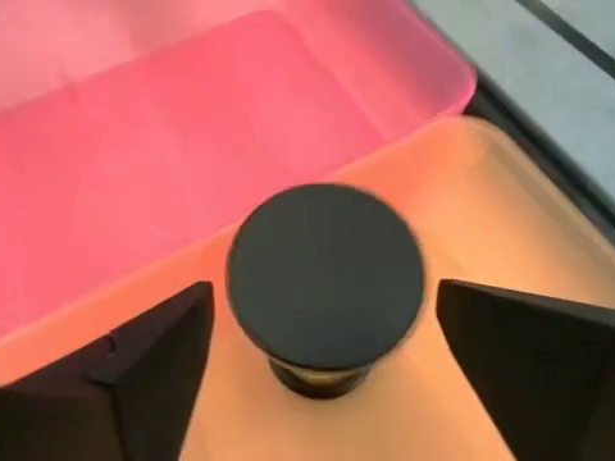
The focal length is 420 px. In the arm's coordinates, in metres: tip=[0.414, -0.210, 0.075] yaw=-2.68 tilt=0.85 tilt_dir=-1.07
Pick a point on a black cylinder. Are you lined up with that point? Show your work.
Black cylinder: pixel (324, 282)
Where the gripper would land if lowered straight down: (331, 300)
Error right in the image ≈ -0.002 m
Error up in the image ≈ -0.001 m
Image right, in the arm's axes = (cos(yaw), sin(yaw)) = (cos(-2.68), sin(-2.68)) = (-0.895, -0.445)
Image up, in the arm's axes = (-sin(yaw), cos(yaw)) = (0.445, -0.895)
Move = error right * image right + error up * image up = -0.002 * (-0.895, -0.445) + (-0.001) * (0.445, -0.895) = (0.001, 0.002) m
Goal = tip + move = (0.414, -0.210) + (0.001, 0.002) = (0.415, -0.208) m
Length of the move = sqrt(0.001^2 + 0.002^2) = 0.002 m
Lined up (within 0.02 m)? 0.002 < 0.02, so yes
